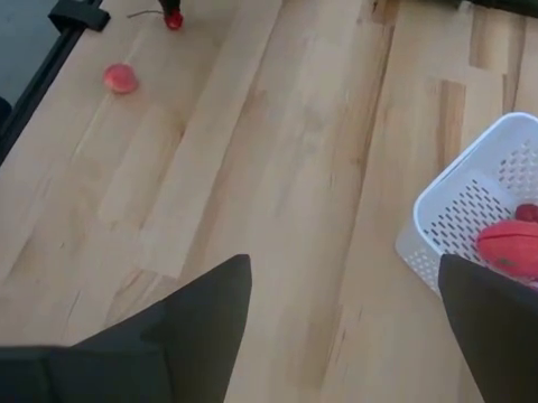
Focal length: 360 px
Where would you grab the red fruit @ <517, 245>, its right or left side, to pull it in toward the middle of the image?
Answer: Left.
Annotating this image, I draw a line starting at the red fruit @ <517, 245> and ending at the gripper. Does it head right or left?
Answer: Left.
